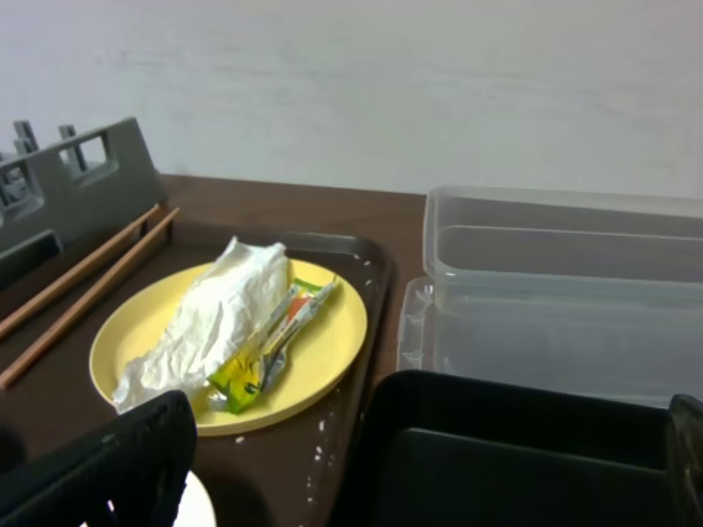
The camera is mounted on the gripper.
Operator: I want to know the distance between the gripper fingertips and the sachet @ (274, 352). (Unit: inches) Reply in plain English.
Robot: The sachet @ (274, 352) is located 10.1 in from the end effector's fingertips.
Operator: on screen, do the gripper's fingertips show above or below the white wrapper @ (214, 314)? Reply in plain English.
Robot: The gripper's fingertips appear below the white wrapper @ (214, 314) in the image.
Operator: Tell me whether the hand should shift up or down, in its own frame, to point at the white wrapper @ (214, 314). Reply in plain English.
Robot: To aim directly at the white wrapper @ (214, 314), the end effector must shift, in its own frame, down.
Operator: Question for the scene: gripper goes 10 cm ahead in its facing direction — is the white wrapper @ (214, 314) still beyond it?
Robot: Yes
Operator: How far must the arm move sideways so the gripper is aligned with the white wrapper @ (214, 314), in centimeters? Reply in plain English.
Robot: To be in line with the white wrapper @ (214, 314), the fingertips should slide 15.0 cm to the left.
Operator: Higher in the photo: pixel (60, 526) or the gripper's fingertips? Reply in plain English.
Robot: The gripper's fingertips are higher in the photo.
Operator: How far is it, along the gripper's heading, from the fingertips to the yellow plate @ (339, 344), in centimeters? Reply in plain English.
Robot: Measured along the approach axis, the fingertips are short of the yellow plate @ (339, 344) by 22.1 cm.
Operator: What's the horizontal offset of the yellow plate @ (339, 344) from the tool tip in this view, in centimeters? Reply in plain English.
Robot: Measured sideways from the fingers, the position of the yellow plate @ (339, 344) is 6.3 cm to the left.
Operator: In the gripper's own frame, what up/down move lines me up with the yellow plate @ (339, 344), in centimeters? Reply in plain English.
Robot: For the arm to point straight at the yellow plate @ (339, 344), its up/down shift in the end effector's frame is 13.0 cm down.
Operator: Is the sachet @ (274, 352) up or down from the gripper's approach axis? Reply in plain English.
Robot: To aim directly at the sachet @ (274, 352), the end effector must shift, in its own frame, down.
